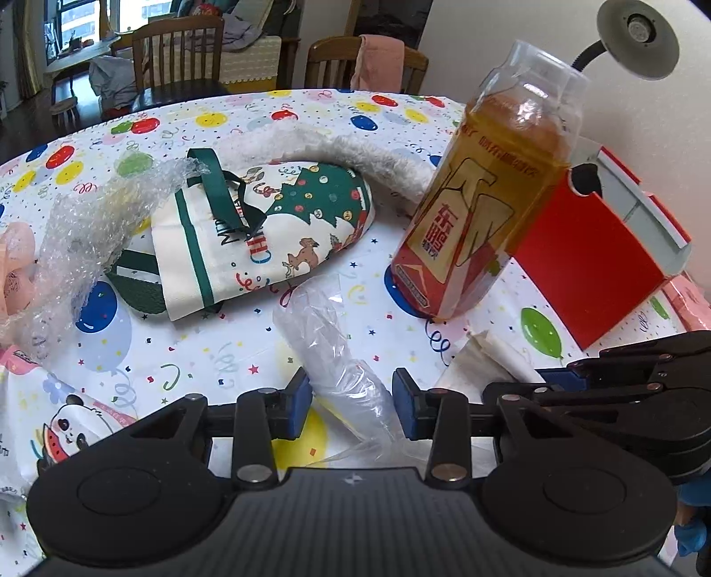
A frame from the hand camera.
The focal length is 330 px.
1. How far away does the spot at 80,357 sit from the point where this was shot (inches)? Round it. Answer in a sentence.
From where the picture was taken, the spot at 80,357 is about 6 in away.
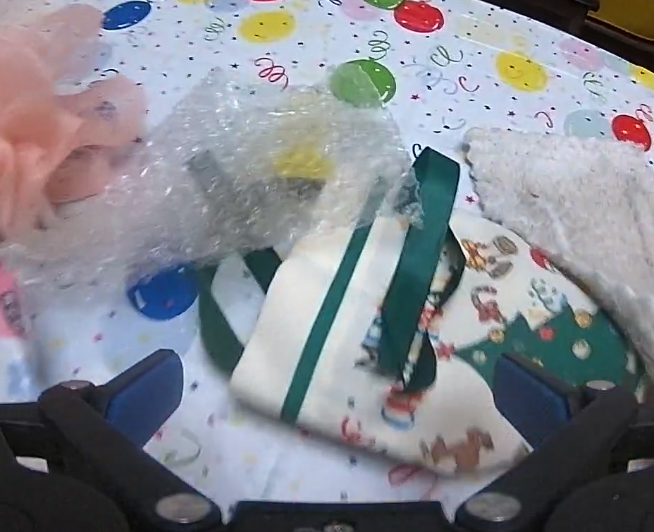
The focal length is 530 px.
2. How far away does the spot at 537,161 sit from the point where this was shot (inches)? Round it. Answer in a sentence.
From where the picture was taken, the spot at 537,161 is about 11 in away.
